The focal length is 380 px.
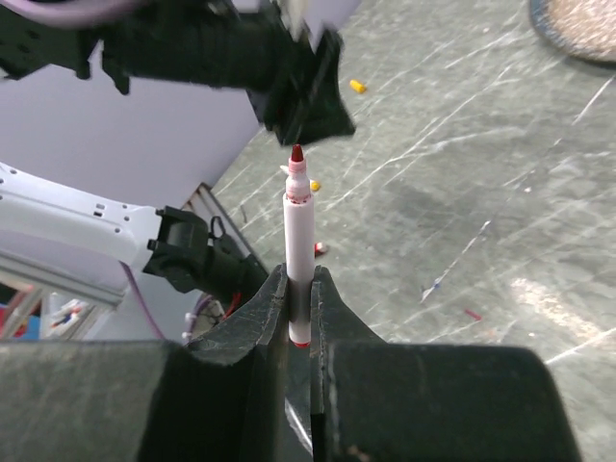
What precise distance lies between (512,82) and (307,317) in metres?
0.440

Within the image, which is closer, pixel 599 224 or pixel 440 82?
pixel 599 224

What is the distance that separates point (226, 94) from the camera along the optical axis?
712 mm

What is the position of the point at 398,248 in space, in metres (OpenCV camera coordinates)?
(0.092, 0.022, 0.415)

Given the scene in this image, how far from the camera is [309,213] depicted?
109 mm

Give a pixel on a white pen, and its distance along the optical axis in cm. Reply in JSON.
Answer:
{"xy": [300, 227], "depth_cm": 11.0}

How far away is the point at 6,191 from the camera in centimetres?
37.0

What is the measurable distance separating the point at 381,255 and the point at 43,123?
576 millimetres

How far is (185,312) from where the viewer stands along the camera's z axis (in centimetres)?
61.0

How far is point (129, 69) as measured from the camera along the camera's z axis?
24.9cm

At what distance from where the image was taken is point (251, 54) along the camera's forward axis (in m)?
0.272

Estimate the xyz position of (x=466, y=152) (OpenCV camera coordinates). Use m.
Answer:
(0.168, -0.085, 0.418)

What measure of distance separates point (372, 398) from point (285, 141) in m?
0.302

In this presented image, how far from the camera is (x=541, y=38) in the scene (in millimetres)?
419

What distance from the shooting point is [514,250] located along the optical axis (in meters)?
0.338

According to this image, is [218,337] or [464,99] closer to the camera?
[218,337]

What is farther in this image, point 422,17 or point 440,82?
point 422,17

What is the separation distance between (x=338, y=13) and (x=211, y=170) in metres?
0.402

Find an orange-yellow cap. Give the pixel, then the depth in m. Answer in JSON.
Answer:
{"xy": [358, 86], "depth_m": 0.589}
